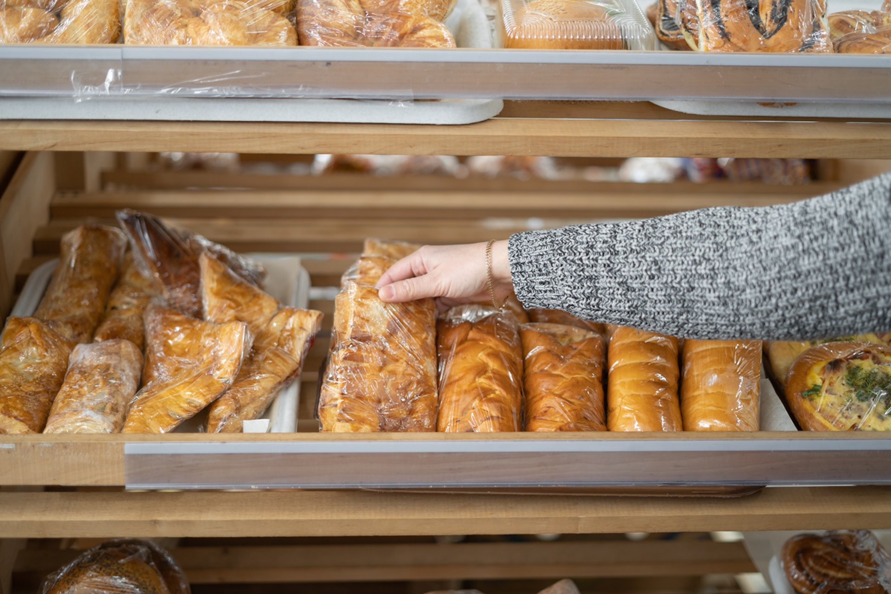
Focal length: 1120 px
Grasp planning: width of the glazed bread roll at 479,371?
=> 7.3 centimetres
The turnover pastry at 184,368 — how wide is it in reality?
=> 8.1 centimetres
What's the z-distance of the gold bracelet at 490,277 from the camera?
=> 97.7 centimetres
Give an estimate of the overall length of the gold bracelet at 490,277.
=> 6.0 centimetres
